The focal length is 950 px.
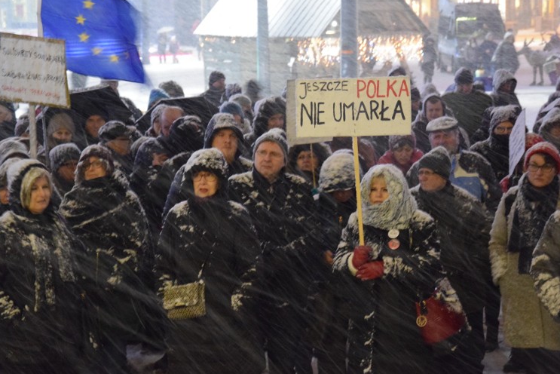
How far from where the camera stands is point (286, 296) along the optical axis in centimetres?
607

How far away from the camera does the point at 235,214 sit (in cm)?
525

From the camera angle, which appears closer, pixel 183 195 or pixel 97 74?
pixel 183 195

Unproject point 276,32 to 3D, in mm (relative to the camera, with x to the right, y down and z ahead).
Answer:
(-93, -3812, 23314)

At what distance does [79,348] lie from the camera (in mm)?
5259

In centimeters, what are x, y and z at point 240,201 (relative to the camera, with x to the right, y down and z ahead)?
(-26, 9, 613)

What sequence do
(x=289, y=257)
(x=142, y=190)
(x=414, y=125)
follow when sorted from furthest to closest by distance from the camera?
(x=414, y=125), (x=142, y=190), (x=289, y=257)

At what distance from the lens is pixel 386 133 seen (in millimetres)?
5749

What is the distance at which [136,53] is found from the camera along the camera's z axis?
845 centimetres

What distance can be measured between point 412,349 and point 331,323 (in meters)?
0.77

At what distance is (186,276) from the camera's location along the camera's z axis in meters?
5.16

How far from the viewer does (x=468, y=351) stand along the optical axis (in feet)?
20.8

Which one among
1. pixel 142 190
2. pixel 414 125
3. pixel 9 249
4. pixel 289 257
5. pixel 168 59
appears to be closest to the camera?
pixel 9 249

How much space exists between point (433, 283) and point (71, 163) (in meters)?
3.01

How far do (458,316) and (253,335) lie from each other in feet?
3.74

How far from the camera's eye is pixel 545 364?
5624 mm

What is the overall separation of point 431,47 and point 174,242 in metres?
25.5

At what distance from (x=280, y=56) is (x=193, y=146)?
16.6 m

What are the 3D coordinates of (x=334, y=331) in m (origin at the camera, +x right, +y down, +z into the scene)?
(0.33, 0.88, 5.75)

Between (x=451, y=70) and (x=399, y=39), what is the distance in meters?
11.7

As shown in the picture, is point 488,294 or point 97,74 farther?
point 97,74

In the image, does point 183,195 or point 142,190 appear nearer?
point 183,195

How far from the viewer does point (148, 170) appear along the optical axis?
7457 millimetres
